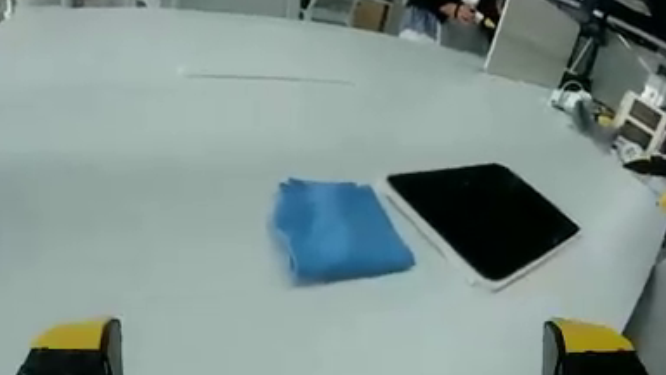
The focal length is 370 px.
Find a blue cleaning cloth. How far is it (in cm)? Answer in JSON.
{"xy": [337, 235], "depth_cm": 26.9}
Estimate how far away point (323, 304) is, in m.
0.238
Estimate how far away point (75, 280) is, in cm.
19.3
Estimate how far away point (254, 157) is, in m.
0.371
